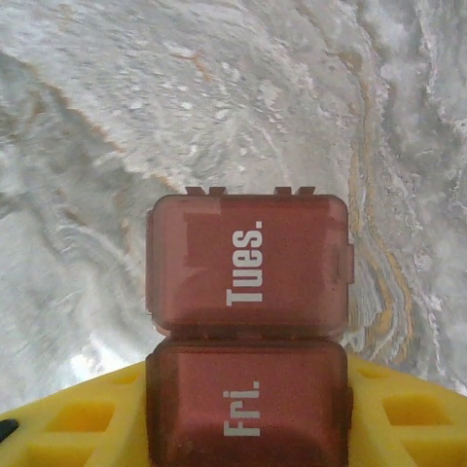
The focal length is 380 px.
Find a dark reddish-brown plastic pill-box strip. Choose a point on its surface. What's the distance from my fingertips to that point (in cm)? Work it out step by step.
Where the fingertips would meet: at (247, 377), depth ≈ 9.3 cm
Dark reddish-brown plastic pill-box strip: at (243, 265), depth ≈ 7.3 cm
Ahead = object depth - fingertip depth = 7.3 - 9.3 = -2.0 cm
Right of the fingertips ≈ -0.1 cm
Down from the fingertips ≈ -2.9 cm
Total distance = √(ahead² + right² + down²) = √((-2.0)² + (-0.1)² + (-2.9)²) = 3.5 cm
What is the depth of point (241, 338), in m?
0.075
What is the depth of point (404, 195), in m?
0.143
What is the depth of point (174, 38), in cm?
16.1
